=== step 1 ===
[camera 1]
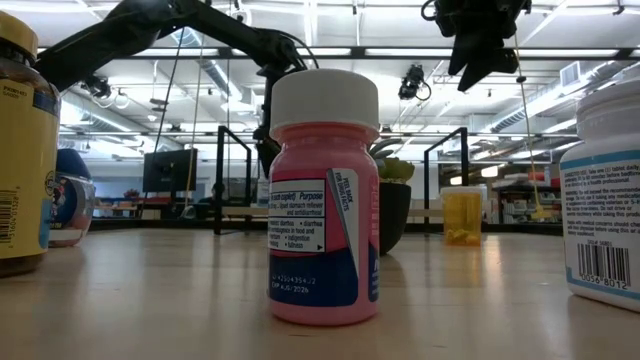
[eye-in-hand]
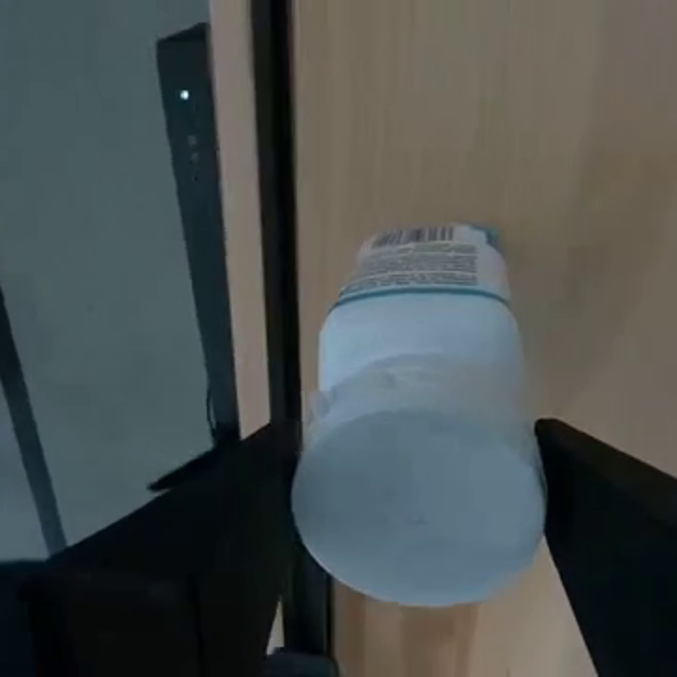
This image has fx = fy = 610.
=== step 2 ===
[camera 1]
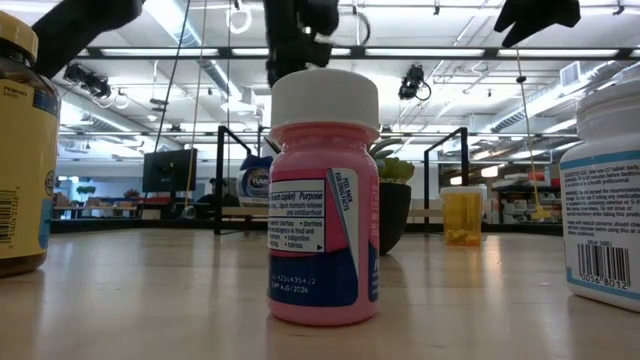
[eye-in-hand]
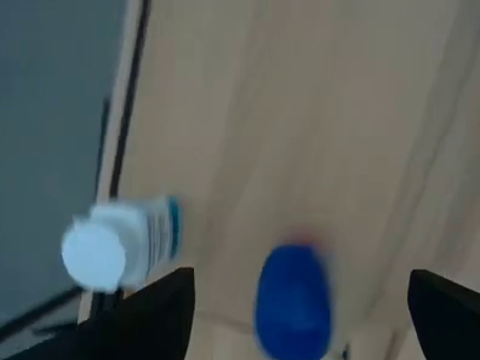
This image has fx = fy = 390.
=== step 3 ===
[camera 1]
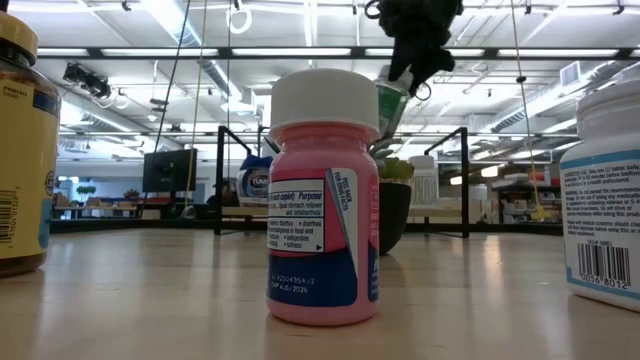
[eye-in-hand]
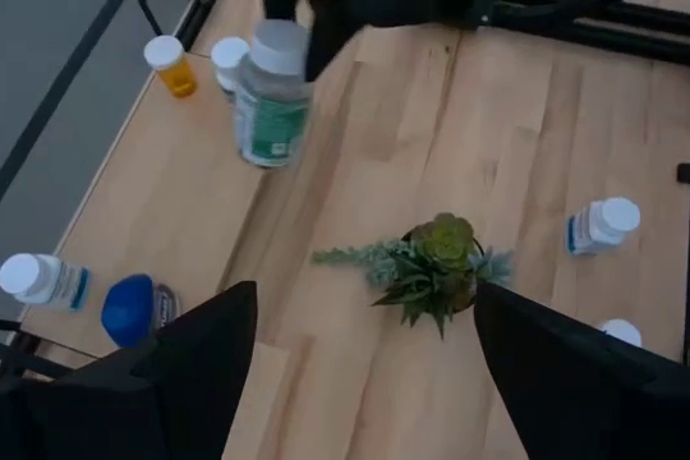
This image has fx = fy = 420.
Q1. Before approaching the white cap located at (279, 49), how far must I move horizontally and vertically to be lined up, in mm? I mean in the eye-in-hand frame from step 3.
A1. Left by 52 millimeters; up by 79 millimeters

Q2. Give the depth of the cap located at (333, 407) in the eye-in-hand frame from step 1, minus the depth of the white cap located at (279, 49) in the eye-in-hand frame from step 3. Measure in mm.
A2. -208 millimeters

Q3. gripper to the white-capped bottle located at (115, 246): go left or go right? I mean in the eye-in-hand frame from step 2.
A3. Left

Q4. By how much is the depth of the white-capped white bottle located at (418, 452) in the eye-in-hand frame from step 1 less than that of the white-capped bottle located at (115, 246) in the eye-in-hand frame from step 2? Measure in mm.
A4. 123 millimeters

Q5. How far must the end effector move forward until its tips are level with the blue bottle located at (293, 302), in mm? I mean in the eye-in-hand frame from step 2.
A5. Approximately 69 millimeters

